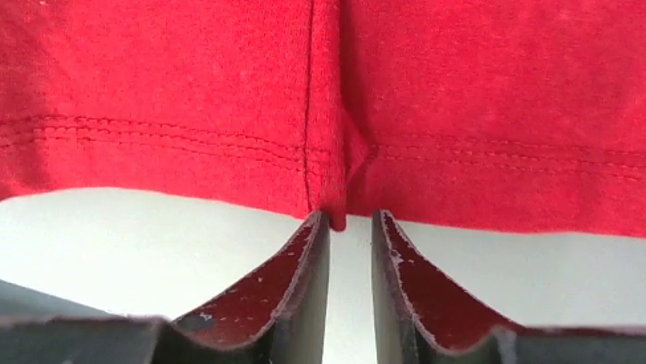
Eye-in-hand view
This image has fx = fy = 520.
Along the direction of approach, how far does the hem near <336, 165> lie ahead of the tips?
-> 1.0 centimeters
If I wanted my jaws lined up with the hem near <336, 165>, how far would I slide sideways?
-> left: 0.3 centimeters
